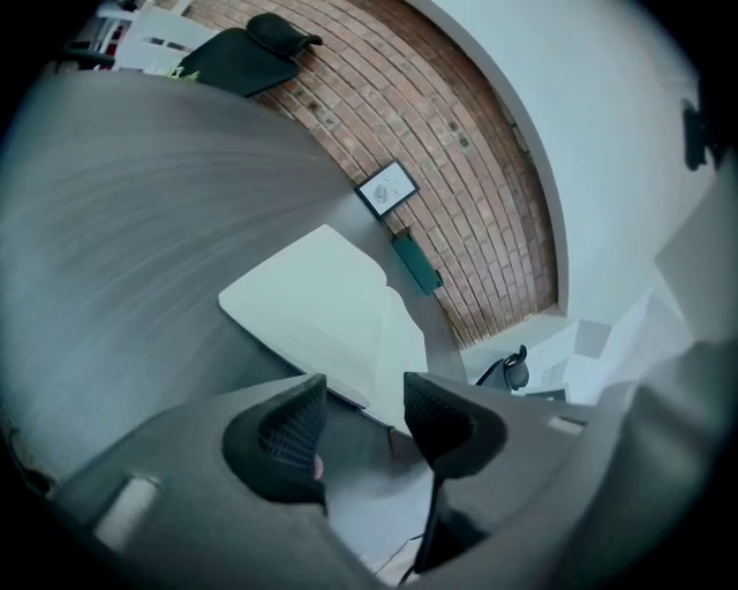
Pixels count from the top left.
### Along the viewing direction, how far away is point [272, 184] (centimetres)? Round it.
20 centimetres.

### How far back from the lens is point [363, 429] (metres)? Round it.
About 0.13 metres from the camera.

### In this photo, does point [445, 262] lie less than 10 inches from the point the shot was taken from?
nope

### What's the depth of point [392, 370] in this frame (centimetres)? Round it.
It's about 21 centimetres away.

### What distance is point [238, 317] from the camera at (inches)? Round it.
Point [238, 317] sits about 4 inches away.

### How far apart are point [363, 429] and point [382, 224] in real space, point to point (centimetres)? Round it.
Roughly 65 centimetres.

